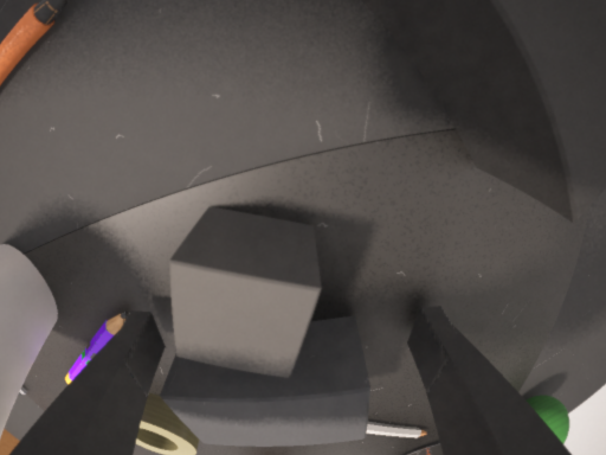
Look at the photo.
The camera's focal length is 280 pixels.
i need the depth for the block at x=275, y=402
(Unit: m)
0.069 m
Seen from the camera, which is farther off, the pencil at x=97, y=344 or the surface at x=386, y=123?
The pencil at x=97, y=344
Estimate how far from the lens the surface at x=407, y=409 is. (Unit: m)
0.130 m
